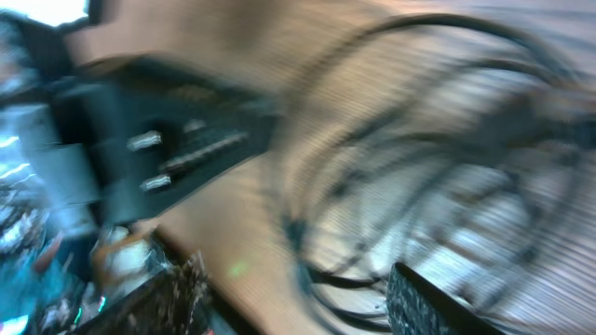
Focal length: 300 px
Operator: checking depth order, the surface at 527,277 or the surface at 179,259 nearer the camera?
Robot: the surface at 527,277
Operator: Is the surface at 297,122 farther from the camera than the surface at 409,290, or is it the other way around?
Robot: the surface at 297,122
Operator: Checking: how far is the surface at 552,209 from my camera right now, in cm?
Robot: 14.5cm
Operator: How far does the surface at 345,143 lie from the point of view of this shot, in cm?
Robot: 21.3cm
